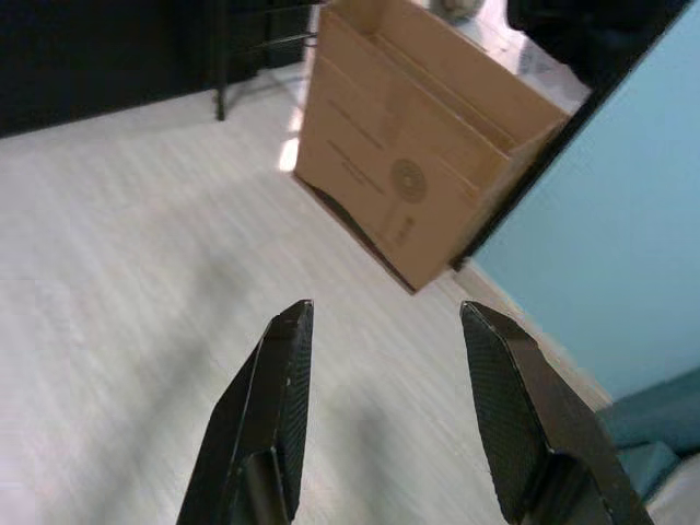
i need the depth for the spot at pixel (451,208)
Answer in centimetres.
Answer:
75.3 centimetres
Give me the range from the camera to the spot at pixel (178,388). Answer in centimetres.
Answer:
73.5 centimetres
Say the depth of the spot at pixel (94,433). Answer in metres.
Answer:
0.668 metres
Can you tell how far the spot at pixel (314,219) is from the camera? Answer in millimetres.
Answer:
1001 millimetres
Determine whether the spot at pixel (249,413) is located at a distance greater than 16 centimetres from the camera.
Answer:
No
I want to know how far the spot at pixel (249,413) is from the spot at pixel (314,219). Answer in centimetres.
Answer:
93.9 centimetres
